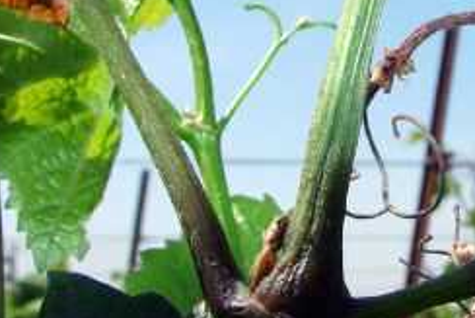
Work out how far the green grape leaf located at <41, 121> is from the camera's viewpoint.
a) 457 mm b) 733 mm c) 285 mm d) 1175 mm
a
